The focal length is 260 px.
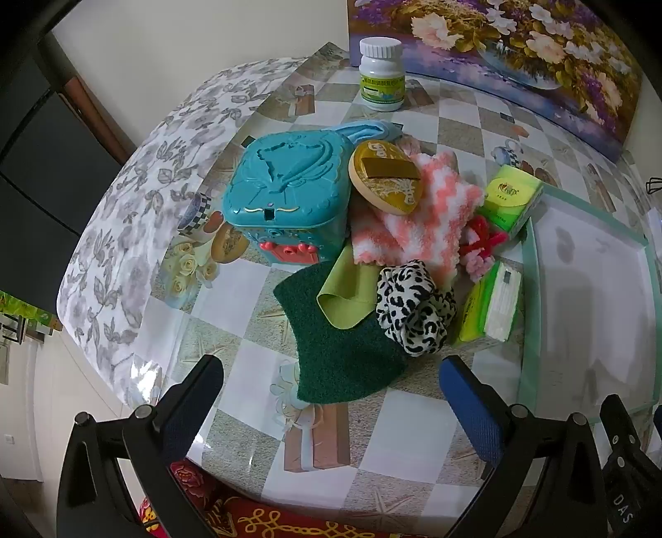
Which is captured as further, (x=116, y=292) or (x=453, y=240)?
(x=116, y=292)

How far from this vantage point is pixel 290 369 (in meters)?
0.164

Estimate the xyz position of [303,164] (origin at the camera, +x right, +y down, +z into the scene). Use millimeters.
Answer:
(-14, -66, 128)

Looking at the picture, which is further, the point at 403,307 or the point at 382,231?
the point at 382,231

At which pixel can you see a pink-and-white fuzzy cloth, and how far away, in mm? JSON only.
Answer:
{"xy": [426, 215], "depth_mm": 136}

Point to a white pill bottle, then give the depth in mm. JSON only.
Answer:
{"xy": [381, 75], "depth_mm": 196}

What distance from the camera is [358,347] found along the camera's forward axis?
143 mm

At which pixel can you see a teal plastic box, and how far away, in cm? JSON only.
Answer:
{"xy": [286, 195], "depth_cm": 12.5}

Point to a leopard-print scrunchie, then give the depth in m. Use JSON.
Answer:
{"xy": [414, 313], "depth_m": 0.116}

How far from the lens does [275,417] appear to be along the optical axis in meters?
0.153

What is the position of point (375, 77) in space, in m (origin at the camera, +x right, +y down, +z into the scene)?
(0.048, -0.219, 0.200)

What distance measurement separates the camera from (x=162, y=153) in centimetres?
29.8

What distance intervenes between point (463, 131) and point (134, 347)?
407 millimetres

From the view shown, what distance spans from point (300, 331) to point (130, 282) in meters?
0.215

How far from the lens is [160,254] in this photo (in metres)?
0.219

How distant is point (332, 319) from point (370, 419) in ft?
0.227

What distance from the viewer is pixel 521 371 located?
0.130m

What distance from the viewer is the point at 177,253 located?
214 mm

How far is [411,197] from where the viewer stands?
4.84 inches

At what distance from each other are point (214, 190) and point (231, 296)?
0.412 ft

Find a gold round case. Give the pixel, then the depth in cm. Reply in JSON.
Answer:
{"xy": [385, 178], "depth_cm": 11.9}

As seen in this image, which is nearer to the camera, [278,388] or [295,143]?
[295,143]

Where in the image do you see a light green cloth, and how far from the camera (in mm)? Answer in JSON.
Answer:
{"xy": [344, 300], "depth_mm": 146}
